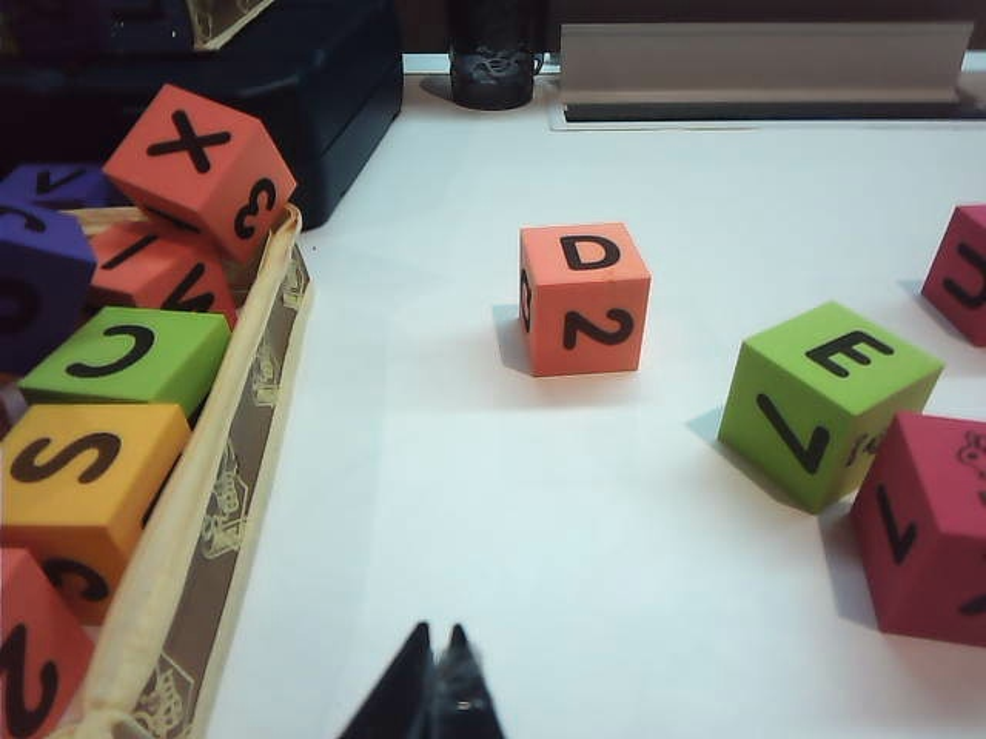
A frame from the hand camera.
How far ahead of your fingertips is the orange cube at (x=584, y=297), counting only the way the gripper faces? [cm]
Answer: approx. 21.2 cm
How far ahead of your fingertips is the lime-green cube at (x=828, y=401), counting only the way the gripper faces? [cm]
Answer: approx. 13.8 cm
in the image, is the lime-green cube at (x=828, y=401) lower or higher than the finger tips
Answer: higher
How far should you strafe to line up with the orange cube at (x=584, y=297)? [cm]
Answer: right by 4.1 cm
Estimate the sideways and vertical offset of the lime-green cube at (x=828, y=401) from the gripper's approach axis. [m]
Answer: right by 0.116 m, down by 0.044 m
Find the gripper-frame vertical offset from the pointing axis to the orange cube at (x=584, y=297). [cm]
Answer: down by 3.8 cm
